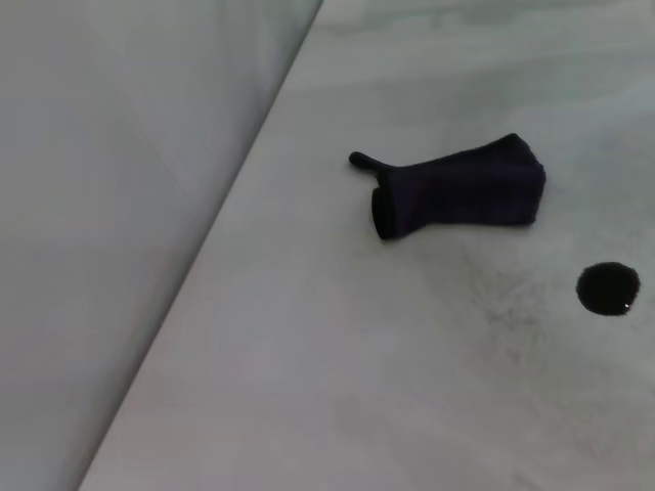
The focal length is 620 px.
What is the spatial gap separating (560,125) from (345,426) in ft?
0.942

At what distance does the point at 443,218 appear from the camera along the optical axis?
0.453 m

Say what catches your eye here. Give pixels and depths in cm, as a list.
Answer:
- grey wall (114, 206): 42.8 cm

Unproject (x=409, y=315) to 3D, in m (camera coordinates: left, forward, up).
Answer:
(-0.059, 0.413, -0.045)

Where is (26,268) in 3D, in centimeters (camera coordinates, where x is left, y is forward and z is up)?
(17.0, 36.3, -1.2)

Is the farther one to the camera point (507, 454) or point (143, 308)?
point (143, 308)

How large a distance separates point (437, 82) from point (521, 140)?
0.401ft

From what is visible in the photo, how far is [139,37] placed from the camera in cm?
44.0

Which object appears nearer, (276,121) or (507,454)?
(507,454)

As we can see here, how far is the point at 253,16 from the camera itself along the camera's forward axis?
58.6 centimetres

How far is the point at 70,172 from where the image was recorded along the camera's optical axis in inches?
15.28

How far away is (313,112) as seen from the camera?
0.590 m

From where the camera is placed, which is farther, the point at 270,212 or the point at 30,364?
the point at 270,212

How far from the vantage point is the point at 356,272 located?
17.70 inches

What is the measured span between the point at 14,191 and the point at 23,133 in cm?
3.3

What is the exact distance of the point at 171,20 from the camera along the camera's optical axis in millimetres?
472

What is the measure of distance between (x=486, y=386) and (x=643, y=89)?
0.281 metres

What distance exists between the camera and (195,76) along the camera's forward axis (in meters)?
0.506
